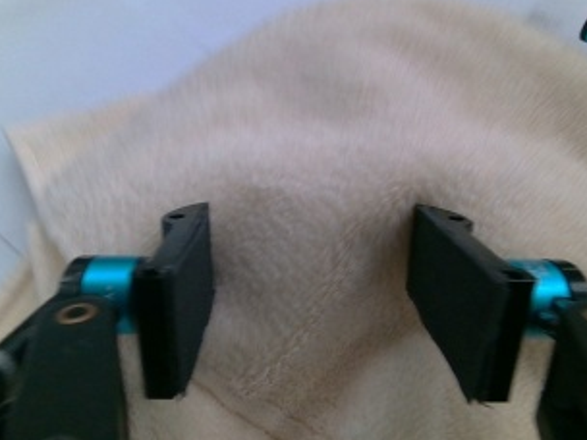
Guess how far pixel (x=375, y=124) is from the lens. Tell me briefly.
In camera coordinates, pixel (x=375, y=124) has a depth of 147 millimeters.
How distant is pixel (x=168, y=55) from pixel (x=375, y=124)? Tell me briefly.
A straight line from pixel (x=375, y=124) to pixel (x=168, y=55) would be 165 millimeters long.
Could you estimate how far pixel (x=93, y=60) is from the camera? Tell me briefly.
Looking through the camera, pixel (x=93, y=60) is about 243 millimeters away.
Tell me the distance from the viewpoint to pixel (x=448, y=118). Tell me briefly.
The camera sees pixel (x=448, y=118) at a depth of 153 millimeters.
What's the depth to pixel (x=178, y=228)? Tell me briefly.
Relative to the camera, pixel (x=178, y=228) sits at a depth of 92 millimeters.
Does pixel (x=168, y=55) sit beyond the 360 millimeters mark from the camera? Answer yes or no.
No.
